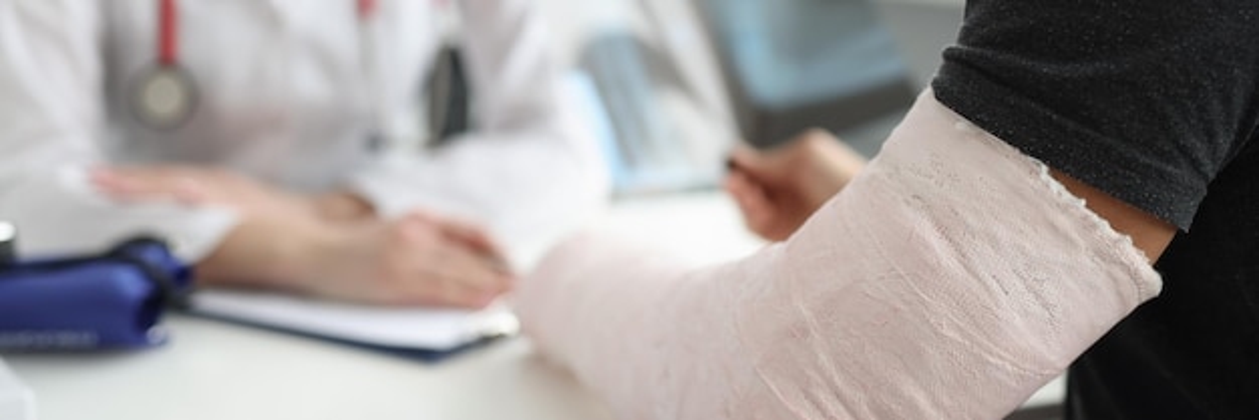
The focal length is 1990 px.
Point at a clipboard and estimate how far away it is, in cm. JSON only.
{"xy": [363, 322], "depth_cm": 160.5}
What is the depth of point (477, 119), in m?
2.207
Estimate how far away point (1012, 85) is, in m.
1.090
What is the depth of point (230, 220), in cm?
171.7
